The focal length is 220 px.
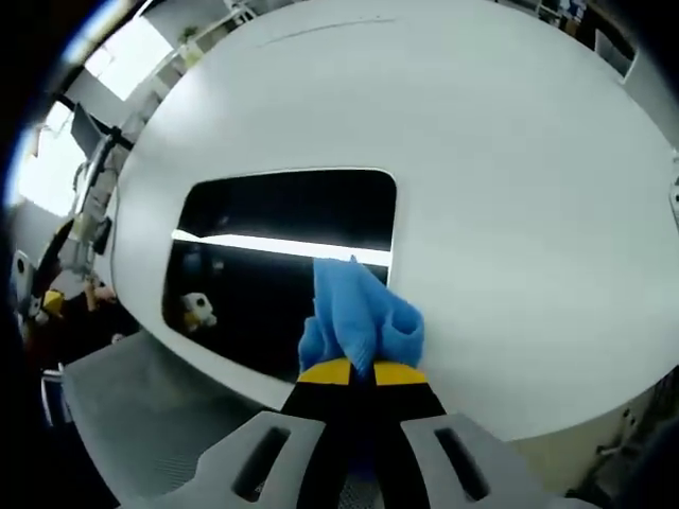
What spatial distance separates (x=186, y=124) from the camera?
0.859 ft

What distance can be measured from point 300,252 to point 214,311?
92 millimetres

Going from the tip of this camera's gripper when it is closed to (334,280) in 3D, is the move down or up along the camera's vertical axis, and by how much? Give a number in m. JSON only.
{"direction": "up", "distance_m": 0.044}

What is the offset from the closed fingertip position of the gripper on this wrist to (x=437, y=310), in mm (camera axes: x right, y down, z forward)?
(43, -24, 4)

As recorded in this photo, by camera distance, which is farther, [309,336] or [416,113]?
[416,113]

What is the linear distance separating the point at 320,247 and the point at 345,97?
16.3 cm

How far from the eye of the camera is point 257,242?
0.162m

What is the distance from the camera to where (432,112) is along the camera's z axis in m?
0.162

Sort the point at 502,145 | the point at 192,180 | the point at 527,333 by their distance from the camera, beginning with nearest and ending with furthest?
the point at 527,333 < the point at 502,145 < the point at 192,180

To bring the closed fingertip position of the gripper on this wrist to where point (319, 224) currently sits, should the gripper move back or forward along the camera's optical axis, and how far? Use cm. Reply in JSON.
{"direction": "forward", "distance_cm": 2.7}

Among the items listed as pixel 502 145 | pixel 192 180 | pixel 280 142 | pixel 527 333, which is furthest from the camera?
pixel 192 180

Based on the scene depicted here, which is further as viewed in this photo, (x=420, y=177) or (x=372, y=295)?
(x=420, y=177)

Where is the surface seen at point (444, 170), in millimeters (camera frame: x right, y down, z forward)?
(70, -67, 149)

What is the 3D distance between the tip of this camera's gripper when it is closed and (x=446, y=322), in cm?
5.1

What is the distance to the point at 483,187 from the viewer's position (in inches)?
5.56

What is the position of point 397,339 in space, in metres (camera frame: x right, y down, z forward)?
(0.023, 0.039, 0.103)

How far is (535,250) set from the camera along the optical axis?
125mm

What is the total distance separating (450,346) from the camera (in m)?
0.125

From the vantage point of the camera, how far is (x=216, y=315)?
0.158m

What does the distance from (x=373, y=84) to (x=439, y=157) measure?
0.395ft

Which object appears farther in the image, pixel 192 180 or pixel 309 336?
pixel 192 180

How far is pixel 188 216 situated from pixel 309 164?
14.5cm

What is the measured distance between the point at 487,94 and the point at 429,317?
23.7 centimetres

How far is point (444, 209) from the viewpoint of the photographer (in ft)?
0.469

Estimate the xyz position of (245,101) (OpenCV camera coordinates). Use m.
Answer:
(-0.145, -0.219, 0.226)

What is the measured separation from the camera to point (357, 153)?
0.543 ft

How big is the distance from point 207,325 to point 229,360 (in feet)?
0.121
